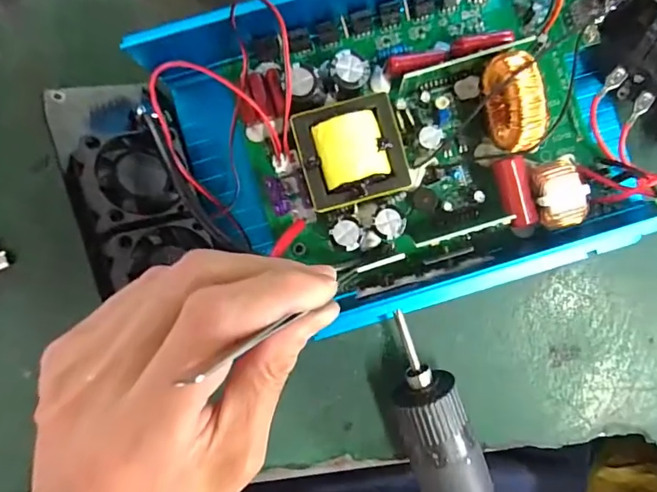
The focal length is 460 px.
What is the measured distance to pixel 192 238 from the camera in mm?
220

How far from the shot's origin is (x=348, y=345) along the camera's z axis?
0.25 meters

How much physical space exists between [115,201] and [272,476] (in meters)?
0.16

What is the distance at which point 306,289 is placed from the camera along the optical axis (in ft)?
0.51

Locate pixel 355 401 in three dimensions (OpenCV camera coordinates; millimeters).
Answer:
(15, 82, 253)

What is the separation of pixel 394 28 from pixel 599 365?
207mm

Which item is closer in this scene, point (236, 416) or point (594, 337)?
point (236, 416)

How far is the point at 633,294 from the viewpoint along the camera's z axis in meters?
0.23

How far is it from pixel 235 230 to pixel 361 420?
0.397ft

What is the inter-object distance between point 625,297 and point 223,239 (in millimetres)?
212

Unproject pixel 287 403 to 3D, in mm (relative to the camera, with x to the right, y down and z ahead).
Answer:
(-20, 81, 251)

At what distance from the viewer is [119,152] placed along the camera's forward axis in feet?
0.68

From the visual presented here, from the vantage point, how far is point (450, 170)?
220 mm

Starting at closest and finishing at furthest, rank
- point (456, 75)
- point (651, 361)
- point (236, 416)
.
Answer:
point (236, 416), point (456, 75), point (651, 361)

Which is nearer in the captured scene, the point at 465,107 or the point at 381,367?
the point at 465,107

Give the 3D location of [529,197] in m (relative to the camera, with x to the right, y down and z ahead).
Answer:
(0.091, -0.022, 0.197)

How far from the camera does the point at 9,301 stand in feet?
0.90

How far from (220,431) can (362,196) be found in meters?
0.10

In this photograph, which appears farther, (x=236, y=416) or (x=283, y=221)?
(x=283, y=221)

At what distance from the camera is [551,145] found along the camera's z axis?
0.21 meters

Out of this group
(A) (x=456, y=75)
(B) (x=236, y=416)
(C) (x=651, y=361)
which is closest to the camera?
(B) (x=236, y=416)

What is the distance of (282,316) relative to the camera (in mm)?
146

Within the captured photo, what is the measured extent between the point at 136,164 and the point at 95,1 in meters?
0.11
